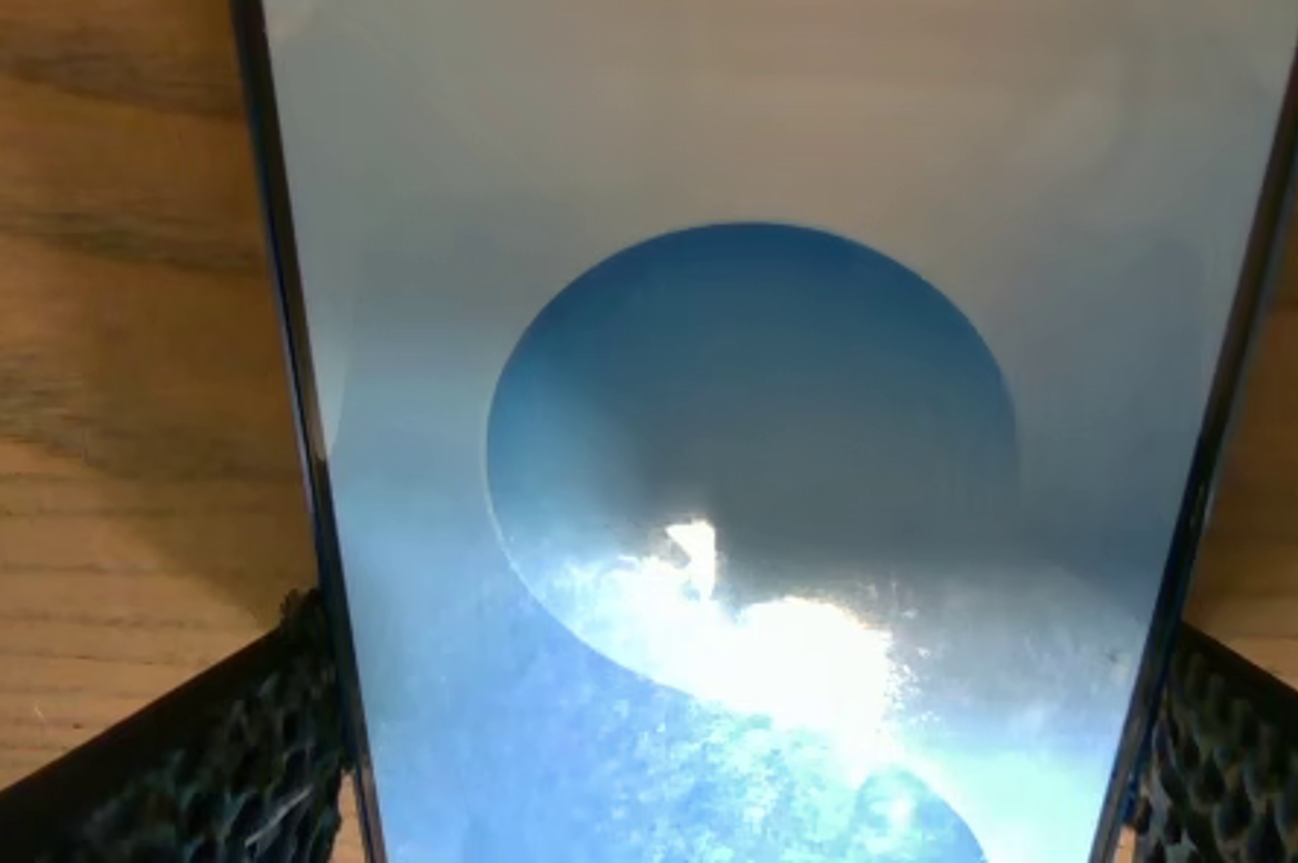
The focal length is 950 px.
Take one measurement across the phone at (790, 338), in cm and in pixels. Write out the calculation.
Actual span ≈ 7.4 cm
Opposite edges: (287, 338), (1249, 338)
Apparent span = 1249 - 287 = 962 px
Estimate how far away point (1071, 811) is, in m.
0.090
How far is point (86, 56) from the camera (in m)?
0.073
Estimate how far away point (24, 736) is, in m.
0.100
